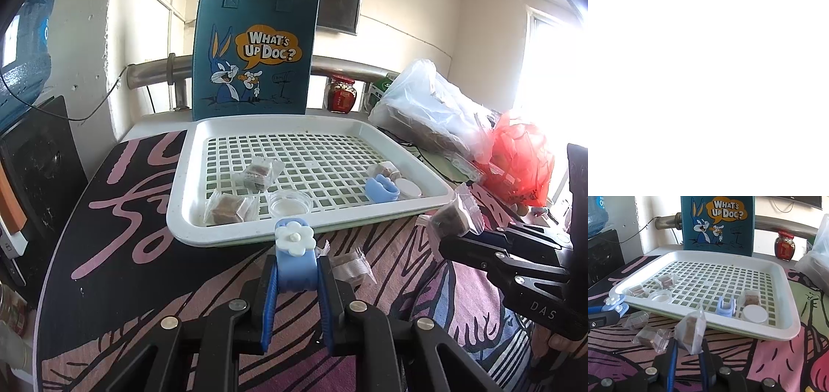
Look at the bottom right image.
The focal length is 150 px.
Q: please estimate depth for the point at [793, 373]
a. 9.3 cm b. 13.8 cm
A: b.
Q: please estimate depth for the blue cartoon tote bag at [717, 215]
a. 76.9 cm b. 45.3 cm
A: b.
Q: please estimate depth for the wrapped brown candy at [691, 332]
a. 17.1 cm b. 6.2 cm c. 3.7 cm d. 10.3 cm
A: d.
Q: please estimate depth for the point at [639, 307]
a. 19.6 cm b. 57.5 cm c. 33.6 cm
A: a.
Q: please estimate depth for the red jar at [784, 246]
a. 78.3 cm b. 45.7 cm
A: b.
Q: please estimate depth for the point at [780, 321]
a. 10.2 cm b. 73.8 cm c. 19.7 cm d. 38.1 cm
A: c.
